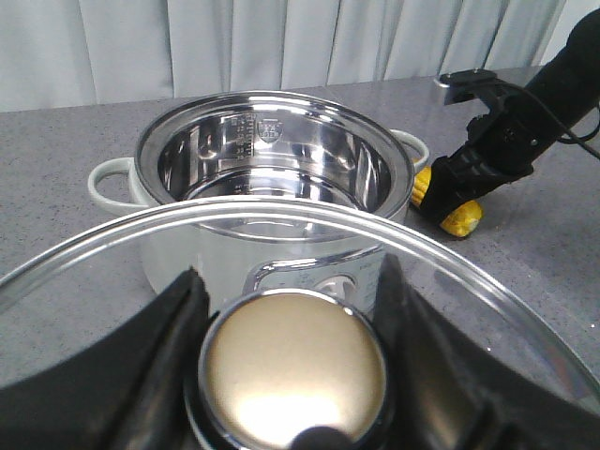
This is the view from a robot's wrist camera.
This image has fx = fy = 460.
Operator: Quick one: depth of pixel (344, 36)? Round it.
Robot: about 0.81 meters
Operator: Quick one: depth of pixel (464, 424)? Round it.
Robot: about 0.07 meters
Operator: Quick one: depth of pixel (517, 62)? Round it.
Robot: about 1.03 meters
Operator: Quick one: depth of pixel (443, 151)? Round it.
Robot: about 0.70 meters
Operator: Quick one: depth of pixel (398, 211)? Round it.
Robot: about 0.35 meters
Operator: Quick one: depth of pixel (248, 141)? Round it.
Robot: about 0.49 meters
